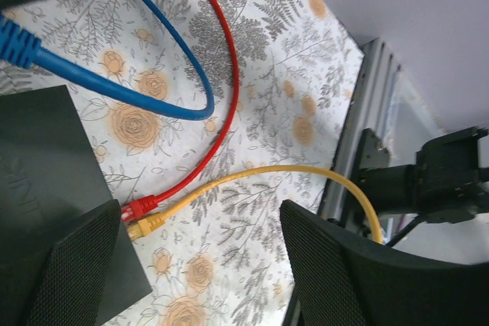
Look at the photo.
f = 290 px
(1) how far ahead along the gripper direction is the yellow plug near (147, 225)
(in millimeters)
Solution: 28
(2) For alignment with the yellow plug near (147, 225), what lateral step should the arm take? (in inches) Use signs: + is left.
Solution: 1.7
